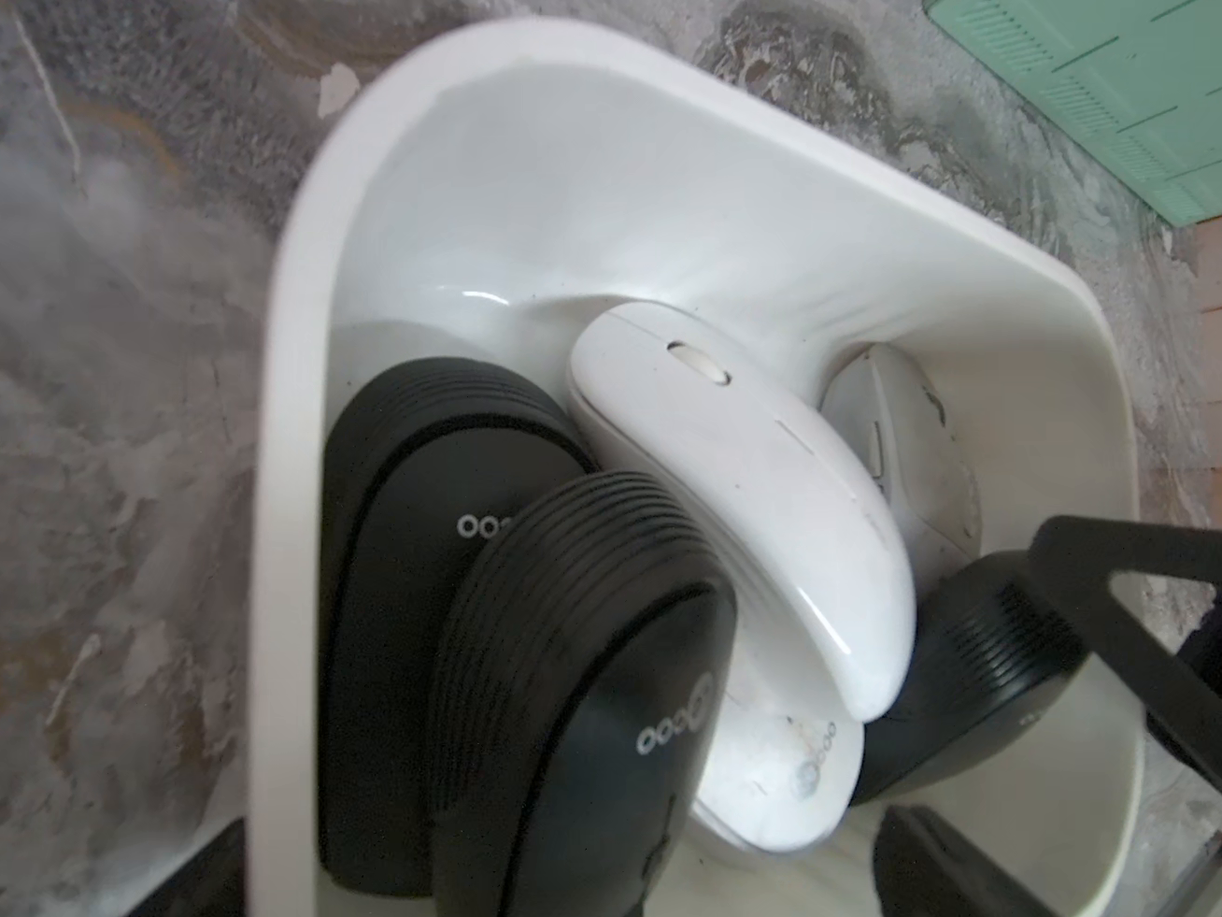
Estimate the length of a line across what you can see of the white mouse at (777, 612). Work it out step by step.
True size ≈ 11.6 cm
Edge pixels: (688, 316), (840, 817)
Apparent size = √((840 − 688)² + (817 − 316)²) = 524 px
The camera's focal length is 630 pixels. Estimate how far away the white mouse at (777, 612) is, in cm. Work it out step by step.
Depth = focal length × true size / apparent size = 630 × 11.6 / 524 = 13.9 cm
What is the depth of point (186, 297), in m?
0.12
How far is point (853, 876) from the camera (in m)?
0.16
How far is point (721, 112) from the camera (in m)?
0.11
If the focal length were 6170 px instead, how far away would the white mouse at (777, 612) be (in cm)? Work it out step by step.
Depth = focal length × true size / apparent size = 6170 × 11.6 / 524 = 136.6 cm
